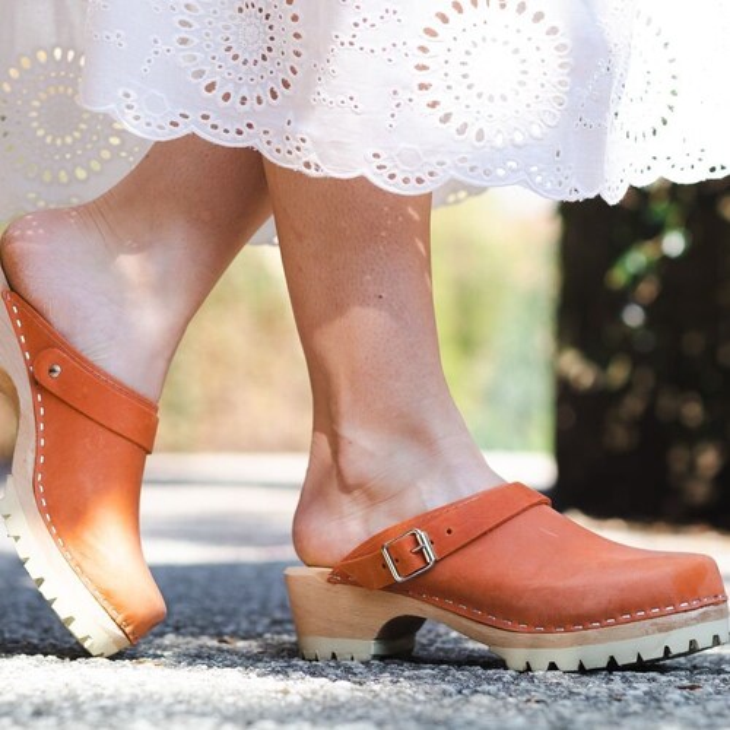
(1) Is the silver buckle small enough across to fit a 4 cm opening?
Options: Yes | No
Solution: Yes
